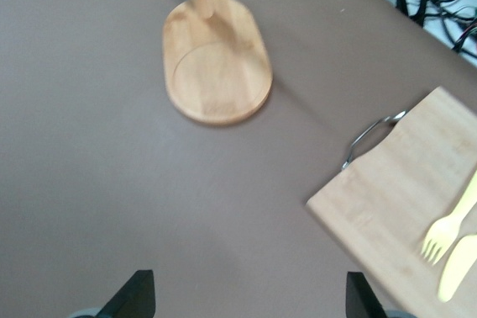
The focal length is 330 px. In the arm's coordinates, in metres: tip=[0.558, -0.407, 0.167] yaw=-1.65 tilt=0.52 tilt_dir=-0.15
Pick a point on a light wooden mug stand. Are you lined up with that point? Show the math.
Light wooden mug stand: pixel (216, 62)
Going straight down, the gripper lands at: (254, 303)
Offset right in the picture: about -0.055 m
Offset up in the picture: about 0.298 m
Picture right, in the arm's axes = (cos(yaw), sin(yaw)) = (cos(-1.65), sin(-1.65)) = (-0.079, -0.997)
Picture up, in the arm's axes = (-sin(yaw), cos(yaw)) = (0.997, -0.079)
Move = offset right * picture right + offset up * picture up = -0.055 * (-0.079, -0.997) + 0.298 * (0.997, -0.079) = (0.301, 0.031) m
Target = tip + move = (0.558, -0.407) + (0.301, 0.031) = (0.859, -0.376) m
Distance to move = sqrt(0.301^2 + 0.031^2) = 0.303 m
Lined up (within 0.02 m)? 0.303 >= 0.02, so no
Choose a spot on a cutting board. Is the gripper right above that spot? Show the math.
Cutting board: pixel (379, 207)
Going straight down, the gripper lands at: (254, 303)
Offset right in the picture: about 0.135 m
Offset up in the picture: about 0.094 m
Picture right, in the arm's axes = (cos(yaw), sin(yaw)) = (cos(-1.65), sin(-1.65)) = (-0.079, -0.997)
Picture up, in the arm's axes = (-sin(yaw), cos(yaw)) = (0.997, -0.079)
Move = offset right * picture right + offset up * picture up = 0.135 * (-0.079, -0.997) + 0.094 * (0.997, -0.079) = (0.083, -0.142) m
Target = tip + move = (0.558, -0.407) + (0.083, -0.142) = (0.641, -0.549) m
Distance to move = sqrt(0.083^2 + (-0.142)^2) = 0.164 m
Lined up (within 0.02 m)? 0.164 >= 0.02, so no
